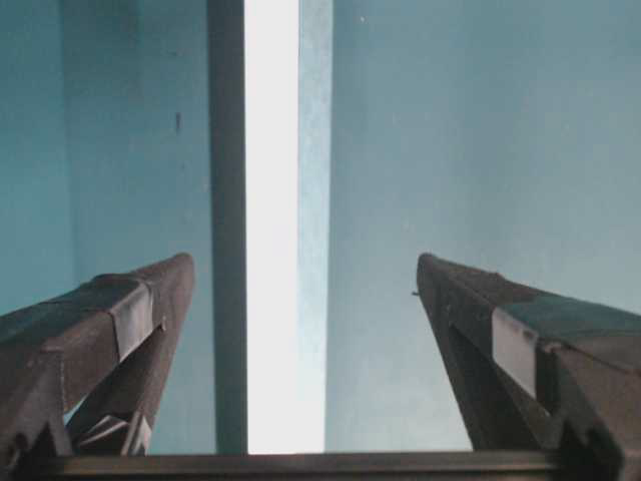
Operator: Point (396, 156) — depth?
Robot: 9.0 in
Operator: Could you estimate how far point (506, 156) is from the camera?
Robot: 9.1 in
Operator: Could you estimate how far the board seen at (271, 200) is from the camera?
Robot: 8.8 in
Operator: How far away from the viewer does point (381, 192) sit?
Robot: 9.1 in
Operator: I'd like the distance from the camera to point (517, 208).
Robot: 9.2 in
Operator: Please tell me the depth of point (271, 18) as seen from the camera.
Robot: 8.4 in
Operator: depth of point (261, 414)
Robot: 9.4 in
